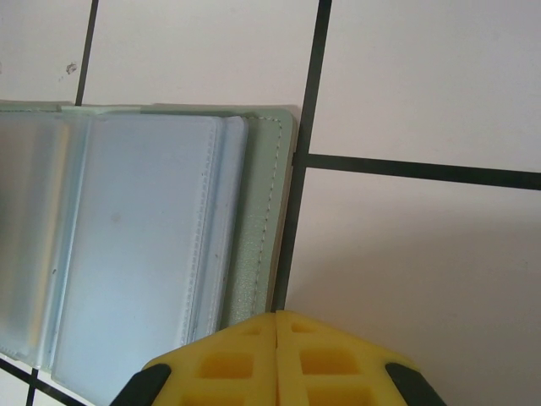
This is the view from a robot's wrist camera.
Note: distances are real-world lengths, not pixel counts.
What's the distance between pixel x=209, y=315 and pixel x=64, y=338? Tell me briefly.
roughly 6.3 cm
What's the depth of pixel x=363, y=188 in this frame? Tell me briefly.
8.8 cm from the camera.
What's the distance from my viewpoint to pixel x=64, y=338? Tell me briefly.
Close to 12.0 cm.
